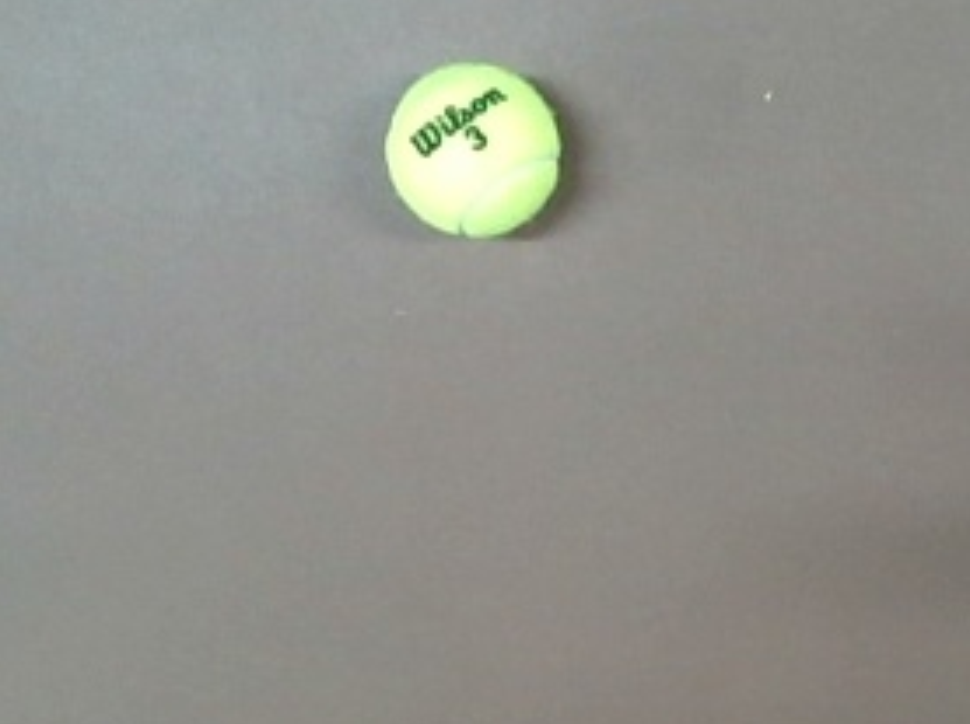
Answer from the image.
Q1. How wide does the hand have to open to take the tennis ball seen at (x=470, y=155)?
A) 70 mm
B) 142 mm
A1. A

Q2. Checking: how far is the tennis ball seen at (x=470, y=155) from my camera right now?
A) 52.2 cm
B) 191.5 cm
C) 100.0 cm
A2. A

